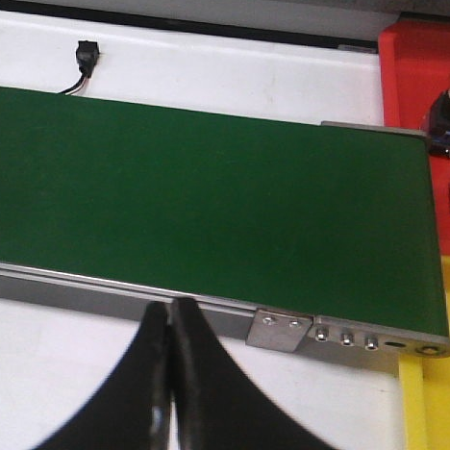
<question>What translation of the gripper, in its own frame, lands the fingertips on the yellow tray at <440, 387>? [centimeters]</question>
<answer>18.1 centimeters right; 15.3 centimeters down; 15.6 centimeters forward</answer>
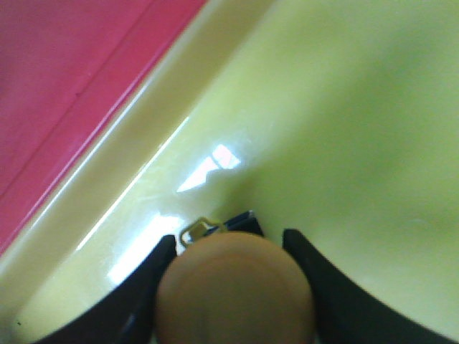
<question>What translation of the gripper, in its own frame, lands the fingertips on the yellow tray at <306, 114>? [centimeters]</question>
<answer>3.2 centimeters right; 3.8 centimeters up; 4.9 centimeters forward</answer>
